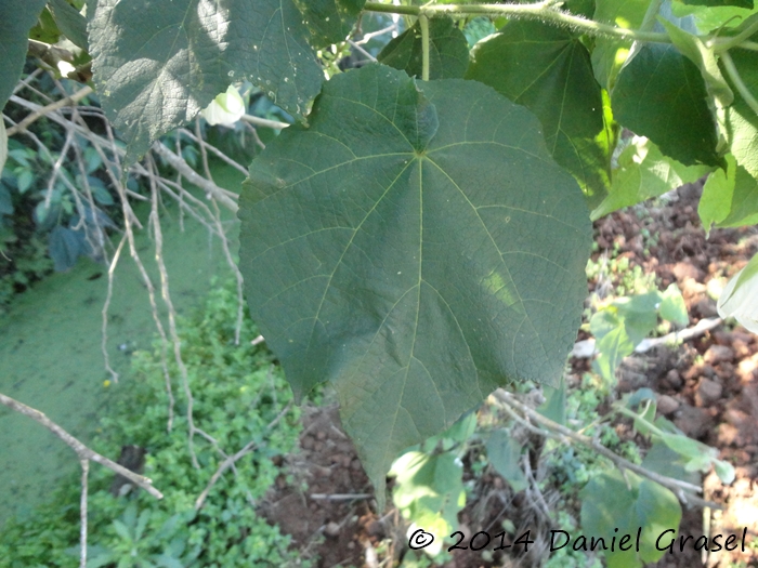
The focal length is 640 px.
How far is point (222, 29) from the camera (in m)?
0.32
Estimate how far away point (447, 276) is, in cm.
34.0
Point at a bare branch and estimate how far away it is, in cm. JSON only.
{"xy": [603, 451], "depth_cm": 73.4}
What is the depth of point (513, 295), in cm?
33.5
